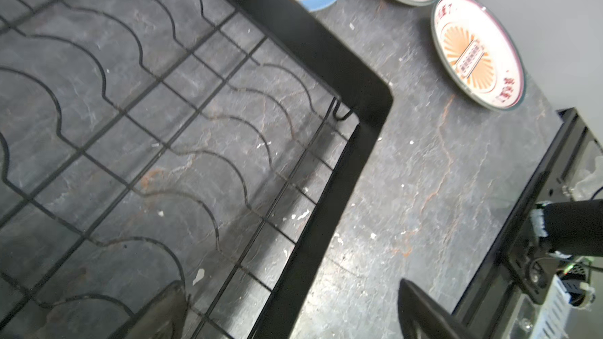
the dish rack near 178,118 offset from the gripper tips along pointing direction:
12.5 centimetres
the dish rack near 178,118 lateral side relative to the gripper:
left
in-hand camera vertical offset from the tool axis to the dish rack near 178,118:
2.9 centimetres up
